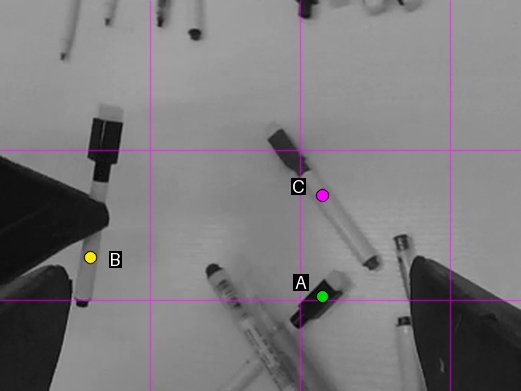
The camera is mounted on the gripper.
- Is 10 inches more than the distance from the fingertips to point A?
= Yes
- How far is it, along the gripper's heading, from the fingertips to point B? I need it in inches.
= 3.9
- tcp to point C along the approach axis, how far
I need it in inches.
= 5.9
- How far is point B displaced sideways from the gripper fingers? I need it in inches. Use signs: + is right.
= -3.3
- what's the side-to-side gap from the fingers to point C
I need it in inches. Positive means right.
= +1.7
